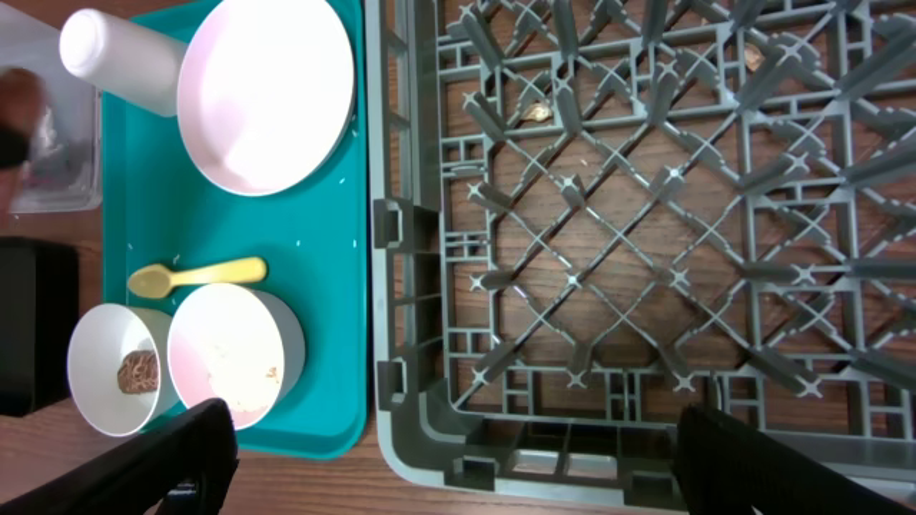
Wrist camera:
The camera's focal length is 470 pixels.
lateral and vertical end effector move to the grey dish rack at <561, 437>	Right: 7.2 cm / down: 17.1 cm.
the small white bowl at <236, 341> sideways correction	Left: 19.2 cm.
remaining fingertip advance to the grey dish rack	16.3 cm.
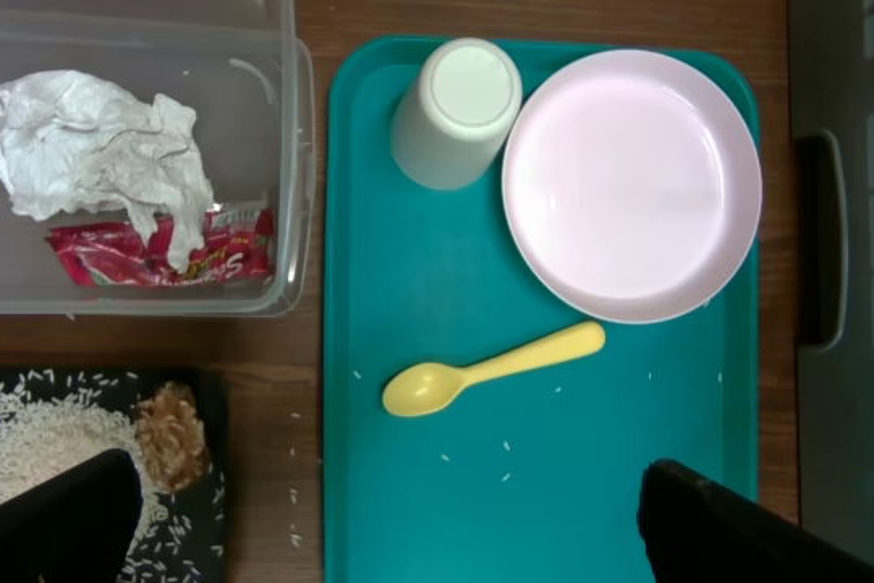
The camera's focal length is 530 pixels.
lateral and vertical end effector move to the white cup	Right: 3.6 cm / up: 4.0 cm.
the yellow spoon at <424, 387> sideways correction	Right: 2.2 cm.
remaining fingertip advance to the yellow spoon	21.6 cm.
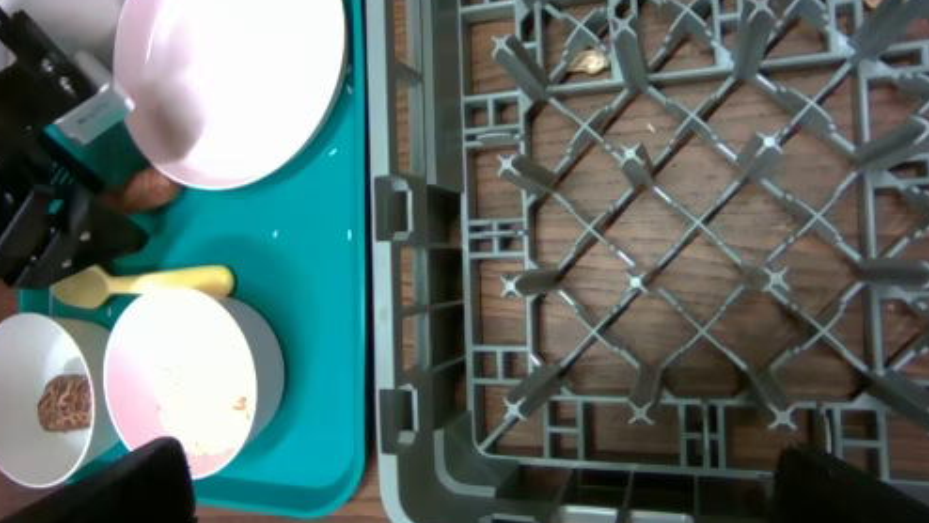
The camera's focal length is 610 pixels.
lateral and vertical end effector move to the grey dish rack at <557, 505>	Right: 3.5 cm / down: 15.5 cm.
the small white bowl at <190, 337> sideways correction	Left: 19.3 cm.
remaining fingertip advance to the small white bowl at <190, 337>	26.9 cm.
